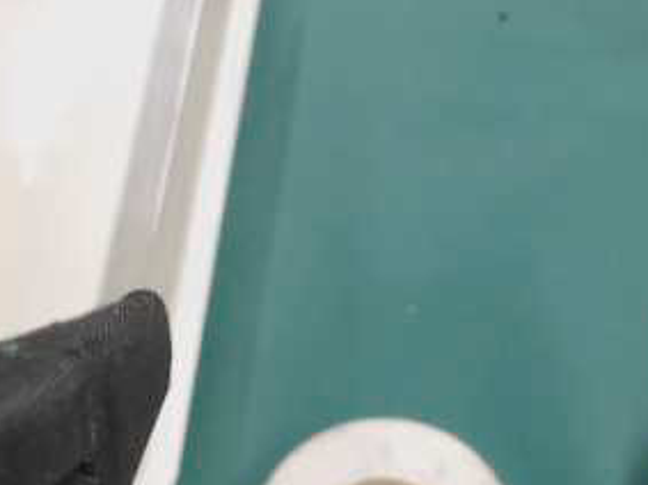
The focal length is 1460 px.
the depth at the point at (269, 298)?
[A] 47.9 cm
[B] 81.9 cm
[C] 28.0 cm
A
How far does the point at (555, 113) lie from the point of view of this shot?
[A] 37.3 cm
[B] 52.3 cm
B
How far off is the point at (37, 35) from the point at (397, 444)?
[A] 21.7 cm
[B] 57.4 cm
[C] 35.3 cm
A
